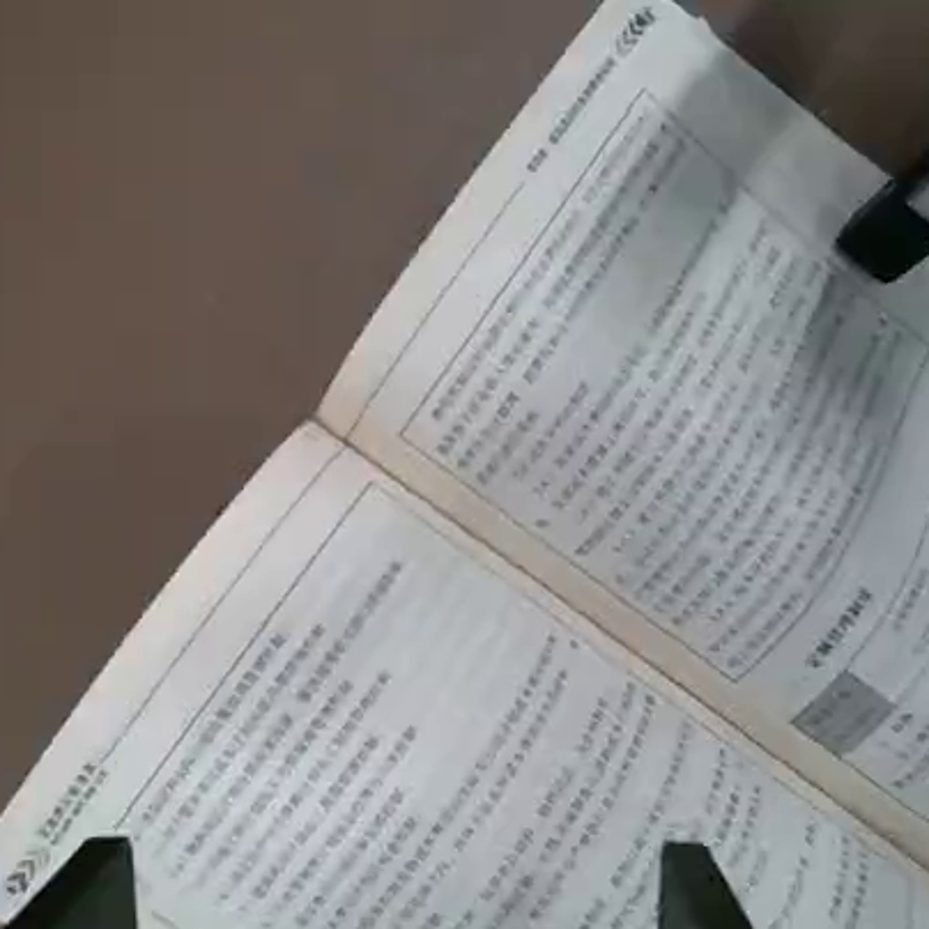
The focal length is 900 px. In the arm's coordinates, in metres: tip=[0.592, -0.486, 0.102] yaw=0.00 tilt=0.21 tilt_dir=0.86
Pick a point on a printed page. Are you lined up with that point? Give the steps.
Printed page: pixel (872, 511)
Spot straight below the gripper: (385, 779)
Error right in the picture ~ 0.138 m
Error up in the picture ~ 0.068 m
Picture right, in the arm's axes = (cos(yaw), sin(yaw)) = (cos(0.00), sin(0.00)) = (1.000, 0.000)
Picture up, in the arm's axes = (-sin(yaw), cos(yaw)) = (0.000, 1.000)
Move = error right * picture right + error up * picture up = 0.138 * (1.000, 0.000) + 0.068 * (0.000, 1.000) = (0.138, 0.068) m
Target = tip + move = (0.592, -0.486) + (0.138, 0.068) = (0.730, -0.418) m
Length of the move = sqrt(0.138**2 + 0.068**2) = 0.154 m
Lined up (within 0.02 m)? 0.154 >= 0.02, so no
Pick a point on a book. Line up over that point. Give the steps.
Book: pixel (668, 527)
Spot straight below the gripper: (385, 779)
Error right in the picture ~ 0.077 m
Error up in the picture ~ 0.063 m
Picture right, in the arm's axes = (cos(yaw), sin(yaw)) = (cos(0.00), sin(0.00)) = (1.000, 0.000)
Picture up, in the arm's axes = (-sin(yaw), cos(yaw)) = (0.000, 1.000)
Move = error right * picture right + error up * picture up = 0.077 * (1.000, 0.000) + 0.063 * (0.000, 1.000) = (0.077, 0.063) m
Target = tip + move = (0.592, -0.486) + (0.077, 0.063) = (0.669, -0.423) m
Length of the move = sqrt(0.077**2 + 0.063**2) = 0.099 m
Already lined up (within 0.02 m)? 0.099 >= 0.02, so no
